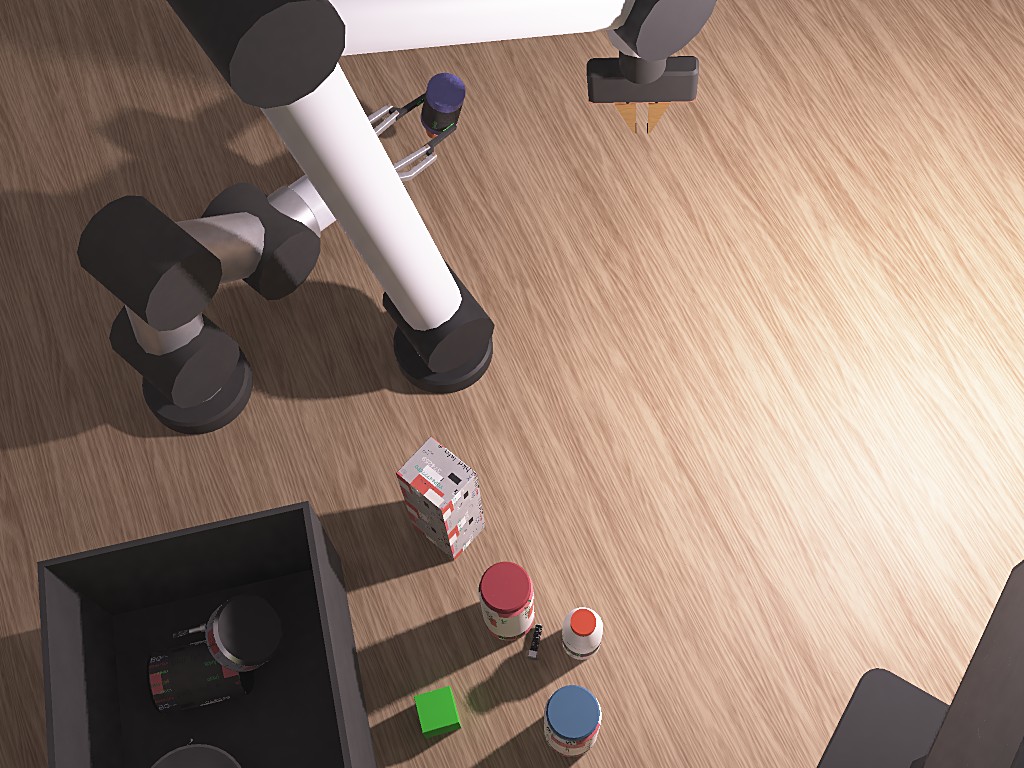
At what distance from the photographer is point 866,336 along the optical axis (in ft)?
5.219

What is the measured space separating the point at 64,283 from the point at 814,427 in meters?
1.078

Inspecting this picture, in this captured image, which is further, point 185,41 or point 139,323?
point 185,41

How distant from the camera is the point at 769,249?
1655mm

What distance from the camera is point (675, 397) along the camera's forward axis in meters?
1.559

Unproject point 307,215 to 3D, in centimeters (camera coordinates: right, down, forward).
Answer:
(-27.0, -22.2, 151.8)

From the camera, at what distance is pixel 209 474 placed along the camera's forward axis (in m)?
1.531

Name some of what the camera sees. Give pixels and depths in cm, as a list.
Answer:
- bottle (442, 103): 157.7 cm

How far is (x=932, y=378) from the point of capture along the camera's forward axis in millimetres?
1561

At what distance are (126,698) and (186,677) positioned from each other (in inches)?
4.68

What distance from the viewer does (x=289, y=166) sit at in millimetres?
1741

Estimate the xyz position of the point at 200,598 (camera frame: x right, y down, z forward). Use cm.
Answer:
(-39.4, 27.1, 145.5)

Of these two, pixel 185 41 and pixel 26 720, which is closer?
pixel 26 720

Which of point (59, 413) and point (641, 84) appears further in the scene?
point (59, 413)

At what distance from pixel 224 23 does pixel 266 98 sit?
7.3cm

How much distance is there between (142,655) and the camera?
4.680ft

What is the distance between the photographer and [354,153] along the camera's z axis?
107.3 cm

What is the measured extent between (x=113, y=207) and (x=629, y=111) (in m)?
0.612
